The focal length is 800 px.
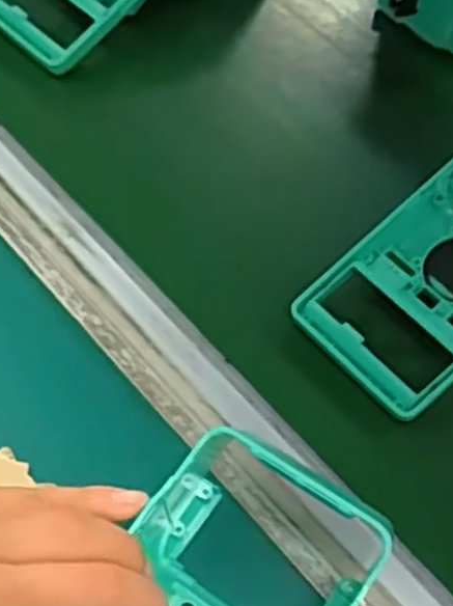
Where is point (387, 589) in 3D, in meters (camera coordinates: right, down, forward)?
(0.066, 0.117, 0.316)

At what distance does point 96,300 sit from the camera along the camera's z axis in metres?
0.394

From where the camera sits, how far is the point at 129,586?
24.3 cm

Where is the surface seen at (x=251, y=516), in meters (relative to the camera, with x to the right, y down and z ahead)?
(0.011, 0.091, 0.334)

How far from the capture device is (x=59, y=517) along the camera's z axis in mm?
246

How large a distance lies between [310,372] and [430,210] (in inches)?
3.95

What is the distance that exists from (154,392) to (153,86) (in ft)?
0.685

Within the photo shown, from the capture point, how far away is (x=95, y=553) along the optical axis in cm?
24.2

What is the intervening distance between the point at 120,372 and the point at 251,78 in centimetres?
22.5

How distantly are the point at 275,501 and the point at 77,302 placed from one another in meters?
0.138

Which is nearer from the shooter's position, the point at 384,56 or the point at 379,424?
the point at 379,424

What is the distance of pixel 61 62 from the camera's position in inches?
19.20

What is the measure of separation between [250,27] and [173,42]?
1.95 inches

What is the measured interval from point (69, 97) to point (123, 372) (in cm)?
19.5

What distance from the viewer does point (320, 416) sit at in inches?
15.15

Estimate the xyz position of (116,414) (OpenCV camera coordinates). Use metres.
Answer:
(-0.050, 0.051, 0.360)

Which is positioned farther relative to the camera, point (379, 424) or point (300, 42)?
point (300, 42)

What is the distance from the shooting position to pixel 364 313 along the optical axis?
1.305 feet

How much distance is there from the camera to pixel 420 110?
511mm

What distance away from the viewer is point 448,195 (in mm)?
420
